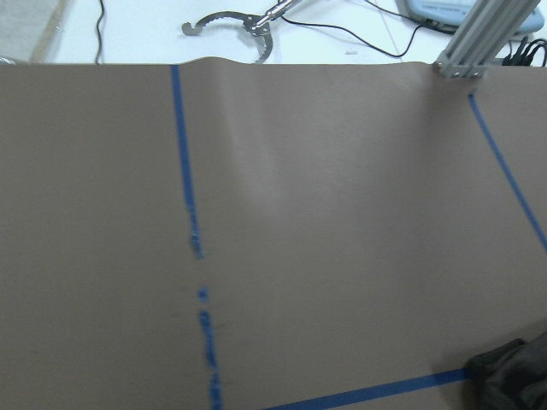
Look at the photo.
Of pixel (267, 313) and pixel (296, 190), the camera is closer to pixel (267, 313).
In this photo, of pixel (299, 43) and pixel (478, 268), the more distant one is pixel (299, 43).
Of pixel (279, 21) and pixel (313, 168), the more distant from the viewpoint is pixel (279, 21).
